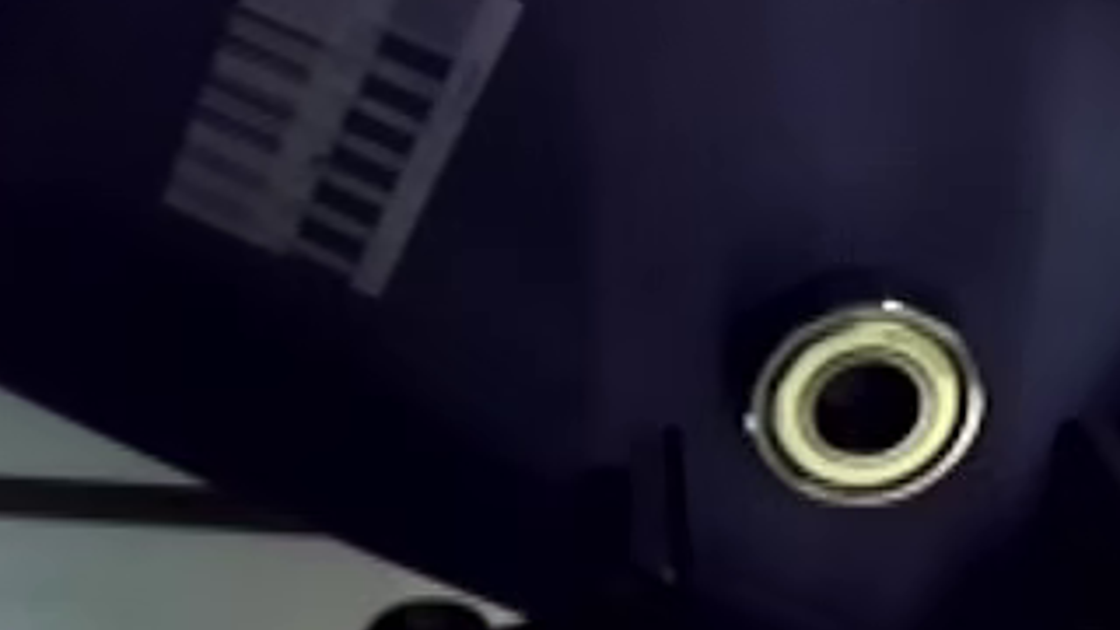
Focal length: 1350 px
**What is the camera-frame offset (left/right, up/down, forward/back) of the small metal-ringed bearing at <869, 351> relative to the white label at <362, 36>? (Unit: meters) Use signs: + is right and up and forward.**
(+0.071, -0.043, +0.013)

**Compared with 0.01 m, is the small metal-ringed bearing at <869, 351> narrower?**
no

